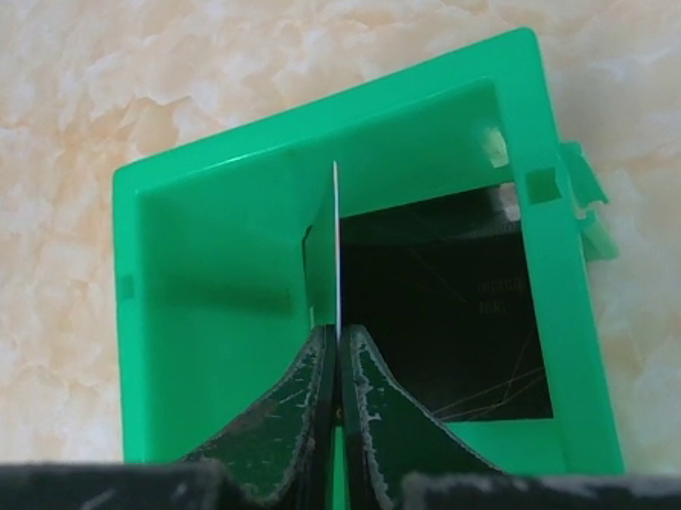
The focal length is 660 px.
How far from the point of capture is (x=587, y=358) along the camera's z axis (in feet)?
0.399

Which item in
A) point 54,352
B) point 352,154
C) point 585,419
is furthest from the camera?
point 54,352

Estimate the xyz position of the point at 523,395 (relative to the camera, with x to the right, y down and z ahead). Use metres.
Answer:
(0.053, 0.040, 0.189)

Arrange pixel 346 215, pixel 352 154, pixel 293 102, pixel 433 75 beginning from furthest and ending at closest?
pixel 293 102
pixel 346 215
pixel 352 154
pixel 433 75

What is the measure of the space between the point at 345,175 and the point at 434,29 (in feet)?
0.277

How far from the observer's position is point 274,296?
8.75 inches

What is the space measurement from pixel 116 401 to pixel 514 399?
0.171 m

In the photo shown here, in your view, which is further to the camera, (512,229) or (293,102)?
(293,102)

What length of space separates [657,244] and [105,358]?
221mm

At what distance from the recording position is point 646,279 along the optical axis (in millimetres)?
189

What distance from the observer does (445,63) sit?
0.467 feet

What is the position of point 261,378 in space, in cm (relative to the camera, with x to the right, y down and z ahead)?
(-2.5, 3.9, 21.0)

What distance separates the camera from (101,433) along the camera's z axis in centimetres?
28.0

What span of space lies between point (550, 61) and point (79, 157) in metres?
0.217

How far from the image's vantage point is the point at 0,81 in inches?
13.84

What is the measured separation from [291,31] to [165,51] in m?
0.067

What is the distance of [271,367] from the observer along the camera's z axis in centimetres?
21.5

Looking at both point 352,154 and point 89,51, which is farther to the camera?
point 89,51

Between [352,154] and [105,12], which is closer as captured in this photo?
[352,154]

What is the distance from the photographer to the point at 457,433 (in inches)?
7.91

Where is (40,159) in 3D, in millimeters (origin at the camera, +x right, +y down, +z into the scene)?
(-148, -47, 327)

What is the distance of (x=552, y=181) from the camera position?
0.128 m

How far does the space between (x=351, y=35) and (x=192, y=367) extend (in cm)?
13.9
